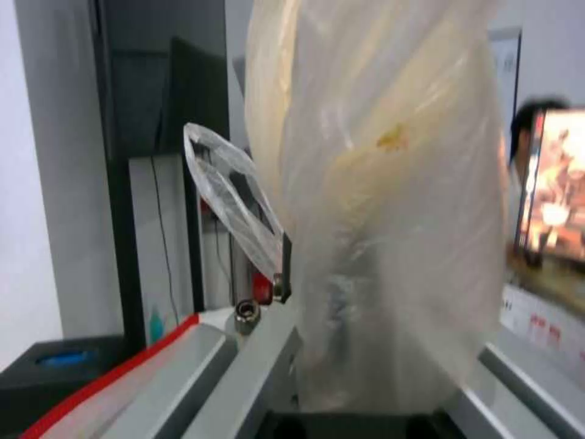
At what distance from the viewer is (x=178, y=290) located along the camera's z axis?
49.00 inches

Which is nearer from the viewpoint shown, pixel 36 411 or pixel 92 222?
pixel 36 411

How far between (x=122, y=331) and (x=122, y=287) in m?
0.175

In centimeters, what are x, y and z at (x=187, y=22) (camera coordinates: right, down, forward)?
(-37.0, -51.6, 102.0)

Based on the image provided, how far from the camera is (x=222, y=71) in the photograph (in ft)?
4.387

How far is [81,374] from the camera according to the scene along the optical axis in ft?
1.934

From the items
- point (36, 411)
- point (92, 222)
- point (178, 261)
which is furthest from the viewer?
point (178, 261)

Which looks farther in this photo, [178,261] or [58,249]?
[178,261]

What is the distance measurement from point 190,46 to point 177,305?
747 millimetres

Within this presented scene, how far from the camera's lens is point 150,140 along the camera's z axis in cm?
83.1

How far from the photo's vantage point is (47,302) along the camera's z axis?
0.695 metres

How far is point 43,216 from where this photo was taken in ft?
2.176

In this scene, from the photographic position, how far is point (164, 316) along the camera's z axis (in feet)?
3.636

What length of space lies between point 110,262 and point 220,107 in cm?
69.8

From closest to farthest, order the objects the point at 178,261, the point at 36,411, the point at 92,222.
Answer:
the point at 36,411 < the point at 92,222 < the point at 178,261

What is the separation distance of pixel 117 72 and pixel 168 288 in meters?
0.645

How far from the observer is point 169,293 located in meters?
1.157

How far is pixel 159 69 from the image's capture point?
0.862m

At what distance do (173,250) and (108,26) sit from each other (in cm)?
68.2

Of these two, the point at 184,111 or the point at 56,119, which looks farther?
the point at 184,111

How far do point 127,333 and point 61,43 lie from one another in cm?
57.7

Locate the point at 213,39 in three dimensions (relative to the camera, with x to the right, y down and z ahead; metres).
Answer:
(-0.339, -0.568, 1.230)

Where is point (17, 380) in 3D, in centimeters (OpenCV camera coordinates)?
(-53.6, 22.8, 57.2)
